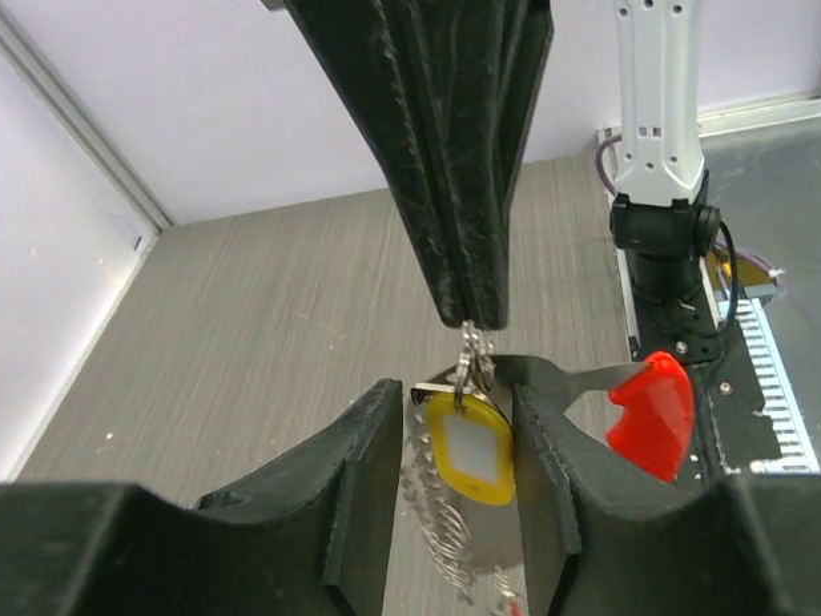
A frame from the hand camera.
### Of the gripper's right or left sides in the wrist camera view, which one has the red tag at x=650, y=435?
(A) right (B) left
(A)

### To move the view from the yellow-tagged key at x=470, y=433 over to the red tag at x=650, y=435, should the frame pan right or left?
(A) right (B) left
(A)

